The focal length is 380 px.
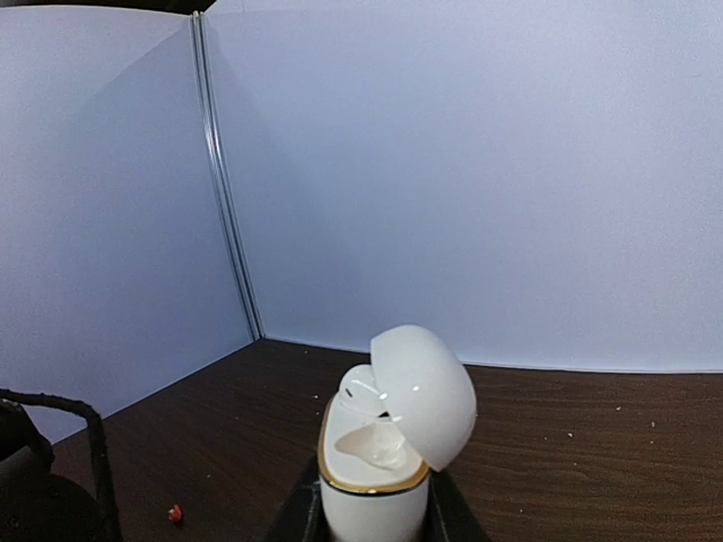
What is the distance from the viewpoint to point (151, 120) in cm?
78.7

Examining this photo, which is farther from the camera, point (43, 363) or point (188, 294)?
point (188, 294)

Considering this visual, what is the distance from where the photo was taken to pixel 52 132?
23.08 inches

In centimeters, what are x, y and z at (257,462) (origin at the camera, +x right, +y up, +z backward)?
(-15.2, -26.7, -46.7)

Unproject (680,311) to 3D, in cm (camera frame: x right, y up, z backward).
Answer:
(47.6, -6.5, -44.4)

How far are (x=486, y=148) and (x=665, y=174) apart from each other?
0.934ft

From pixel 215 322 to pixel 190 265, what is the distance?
163 millimetres

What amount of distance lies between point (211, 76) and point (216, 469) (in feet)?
3.057

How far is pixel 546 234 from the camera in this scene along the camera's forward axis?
548 mm

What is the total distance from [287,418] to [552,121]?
2.023 ft

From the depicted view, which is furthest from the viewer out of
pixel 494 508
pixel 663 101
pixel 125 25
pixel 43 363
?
pixel 125 25

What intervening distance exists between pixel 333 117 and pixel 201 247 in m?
0.475

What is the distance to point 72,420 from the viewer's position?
23.03 inches

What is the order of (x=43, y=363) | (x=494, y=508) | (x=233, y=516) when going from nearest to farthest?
(x=494, y=508), (x=233, y=516), (x=43, y=363)

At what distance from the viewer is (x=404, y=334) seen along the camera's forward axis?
0.087 metres

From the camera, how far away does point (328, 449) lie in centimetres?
7.2

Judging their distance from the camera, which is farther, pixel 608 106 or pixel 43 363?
pixel 43 363

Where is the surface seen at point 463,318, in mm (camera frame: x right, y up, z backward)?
(173, -91, -668)

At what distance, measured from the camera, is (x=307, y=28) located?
68.6 cm

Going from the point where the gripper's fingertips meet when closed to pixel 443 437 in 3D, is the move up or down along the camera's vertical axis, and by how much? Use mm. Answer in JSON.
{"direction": "up", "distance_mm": 23}

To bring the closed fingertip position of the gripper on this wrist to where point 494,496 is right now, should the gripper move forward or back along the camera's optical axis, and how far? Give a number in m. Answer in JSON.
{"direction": "forward", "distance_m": 0.249}

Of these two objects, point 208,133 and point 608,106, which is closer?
point 608,106

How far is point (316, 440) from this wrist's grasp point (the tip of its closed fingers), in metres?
0.458

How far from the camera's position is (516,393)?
1.722 feet

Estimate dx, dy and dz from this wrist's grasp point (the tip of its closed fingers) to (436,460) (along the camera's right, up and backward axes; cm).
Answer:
(1.1, 1.8, 2.7)

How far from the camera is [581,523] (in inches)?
10.62

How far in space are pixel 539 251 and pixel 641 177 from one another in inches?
7.84
